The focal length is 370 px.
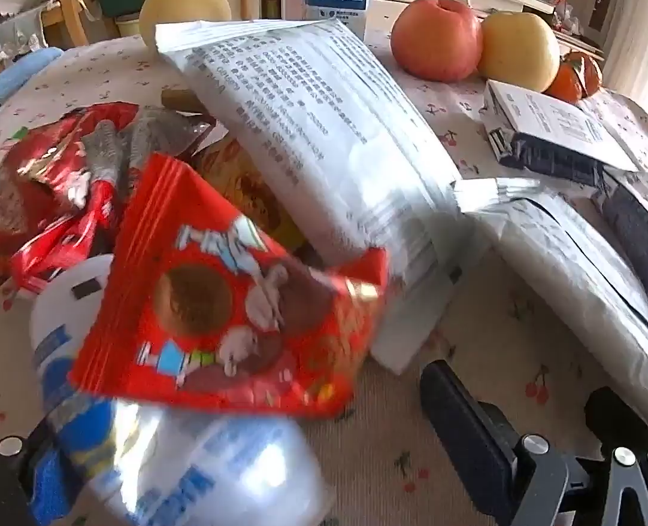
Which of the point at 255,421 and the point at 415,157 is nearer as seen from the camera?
the point at 255,421

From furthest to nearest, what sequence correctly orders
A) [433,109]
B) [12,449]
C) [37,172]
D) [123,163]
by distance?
[433,109] → [123,163] → [37,172] → [12,449]

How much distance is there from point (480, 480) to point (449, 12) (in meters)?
0.29

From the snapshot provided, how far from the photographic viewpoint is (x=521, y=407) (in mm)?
115

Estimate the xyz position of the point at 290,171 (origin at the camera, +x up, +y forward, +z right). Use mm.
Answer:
(28, 108, -10)

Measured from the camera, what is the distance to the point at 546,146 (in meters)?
0.18

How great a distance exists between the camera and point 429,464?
10.2 centimetres

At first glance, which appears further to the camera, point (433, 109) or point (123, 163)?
point (433, 109)

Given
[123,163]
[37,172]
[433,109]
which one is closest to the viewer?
[37,172]

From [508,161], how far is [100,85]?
1.017 feet

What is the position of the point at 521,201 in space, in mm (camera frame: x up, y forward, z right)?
(25, 136, 83)

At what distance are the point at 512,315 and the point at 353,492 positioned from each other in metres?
0.09

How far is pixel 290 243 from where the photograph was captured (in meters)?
0.13

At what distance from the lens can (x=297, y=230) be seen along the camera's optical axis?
13.4cm

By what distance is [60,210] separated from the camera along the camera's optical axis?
8.9 cm

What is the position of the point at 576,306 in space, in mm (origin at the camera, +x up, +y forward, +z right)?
(-15, 106, 90)

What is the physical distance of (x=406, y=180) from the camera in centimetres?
12.3

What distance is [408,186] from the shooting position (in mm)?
123

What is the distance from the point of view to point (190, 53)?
104mm

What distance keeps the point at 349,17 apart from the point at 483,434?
27.2 centimetres

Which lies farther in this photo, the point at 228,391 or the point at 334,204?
the point at 334,204

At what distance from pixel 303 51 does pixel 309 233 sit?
7.0 centimetres
